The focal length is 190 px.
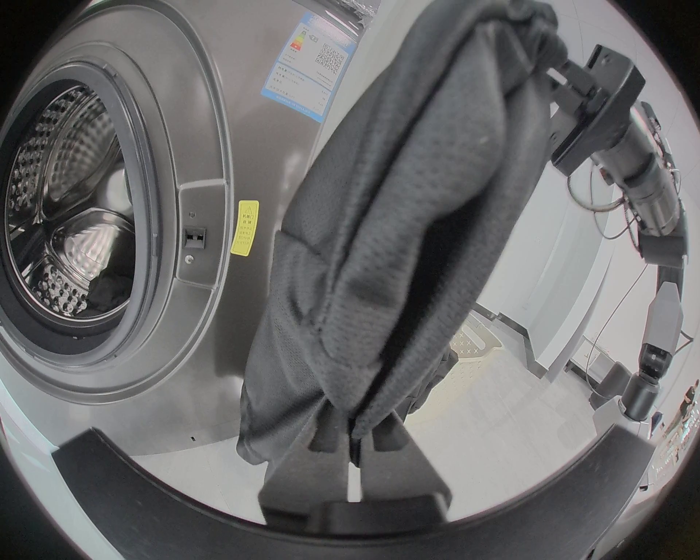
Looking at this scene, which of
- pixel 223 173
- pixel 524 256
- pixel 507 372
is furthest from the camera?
pixel 524 256

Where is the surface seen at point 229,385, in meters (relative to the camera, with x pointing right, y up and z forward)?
(-0.188, -0.166, 0.240)

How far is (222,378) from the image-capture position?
0.227m

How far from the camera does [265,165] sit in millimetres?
148

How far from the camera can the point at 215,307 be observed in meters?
0.181

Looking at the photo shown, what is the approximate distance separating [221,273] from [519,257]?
2.438m

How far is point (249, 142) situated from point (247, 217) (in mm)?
69

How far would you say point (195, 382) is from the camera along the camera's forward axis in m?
0.198

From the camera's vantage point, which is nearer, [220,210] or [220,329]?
[220,210]

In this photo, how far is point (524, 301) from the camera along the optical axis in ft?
5.364

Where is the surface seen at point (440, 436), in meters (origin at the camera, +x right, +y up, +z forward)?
(0.301, -0.521, 0.472)

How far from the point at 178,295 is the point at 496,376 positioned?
137.6cm

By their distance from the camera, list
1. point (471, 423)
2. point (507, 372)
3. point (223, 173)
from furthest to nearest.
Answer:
point (507, 372)
point (471, 423)
point (223, 173)

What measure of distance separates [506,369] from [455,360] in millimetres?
1147

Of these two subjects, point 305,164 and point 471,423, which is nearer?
point 305,164

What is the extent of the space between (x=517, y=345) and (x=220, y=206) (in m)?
2.237

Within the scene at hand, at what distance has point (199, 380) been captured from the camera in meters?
0.201

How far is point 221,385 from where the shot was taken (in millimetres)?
230

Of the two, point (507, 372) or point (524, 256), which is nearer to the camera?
point (507, 372)

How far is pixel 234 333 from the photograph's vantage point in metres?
0.210

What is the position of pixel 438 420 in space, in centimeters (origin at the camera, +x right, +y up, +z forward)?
(31.4, -50.1, 53.6)

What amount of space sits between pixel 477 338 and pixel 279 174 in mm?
669

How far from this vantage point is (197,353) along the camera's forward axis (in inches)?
7.31
